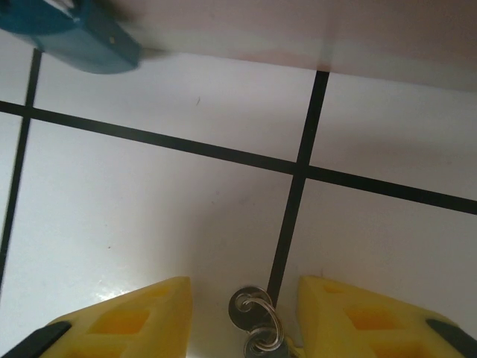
To line the hand up with the key at (256, 339), how far left or right, and how far up or down? I need it in centimetres. Answer: right by 0.4, then down by 1.5
Depth of the key at (256, 339) from the viewer? I need it in centimetres. Digits only. Answer: 9.4
